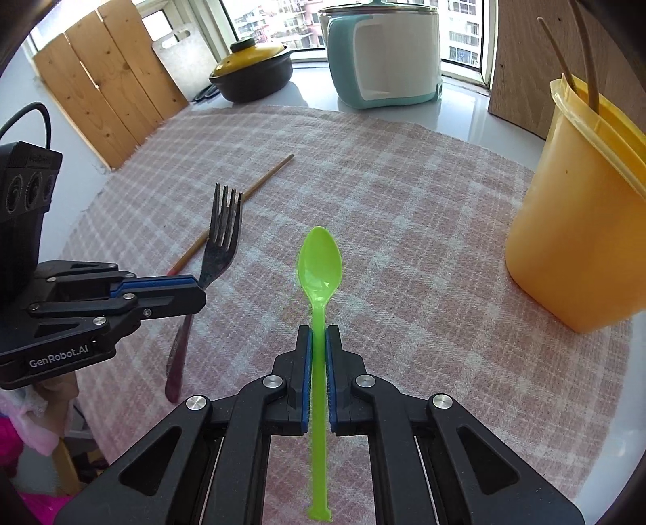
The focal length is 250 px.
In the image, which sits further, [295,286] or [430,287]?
[295,286]

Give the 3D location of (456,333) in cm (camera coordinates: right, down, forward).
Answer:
(9.4, 4.4, 14.7)

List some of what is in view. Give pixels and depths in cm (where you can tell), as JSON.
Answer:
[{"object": "green spoon", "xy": [320, 271], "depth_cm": 13.6}, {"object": "cup", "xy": [573, 226]}]

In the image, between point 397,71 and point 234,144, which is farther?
point 234,144

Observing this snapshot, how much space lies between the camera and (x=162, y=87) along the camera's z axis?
0.410 meters

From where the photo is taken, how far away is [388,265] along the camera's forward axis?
0.591ft

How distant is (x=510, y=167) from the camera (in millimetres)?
196

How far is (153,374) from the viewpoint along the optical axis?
0.178 metres

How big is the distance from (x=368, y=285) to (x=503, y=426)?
148 millimetres

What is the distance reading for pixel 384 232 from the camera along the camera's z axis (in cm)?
19.3

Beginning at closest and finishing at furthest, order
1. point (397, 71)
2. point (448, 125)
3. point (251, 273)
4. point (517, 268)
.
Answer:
point (517, 268)
point (251, 273)
point (397, 71)
point (448, 125)

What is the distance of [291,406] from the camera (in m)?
0.072

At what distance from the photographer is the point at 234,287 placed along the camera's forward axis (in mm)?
200

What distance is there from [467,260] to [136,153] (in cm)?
67.0

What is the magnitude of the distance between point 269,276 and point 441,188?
17.3 cm

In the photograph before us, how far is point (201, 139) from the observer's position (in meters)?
0.345

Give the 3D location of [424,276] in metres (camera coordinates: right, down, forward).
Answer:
(0.077, 0.006, 0.170)

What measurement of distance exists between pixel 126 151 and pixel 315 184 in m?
0.554
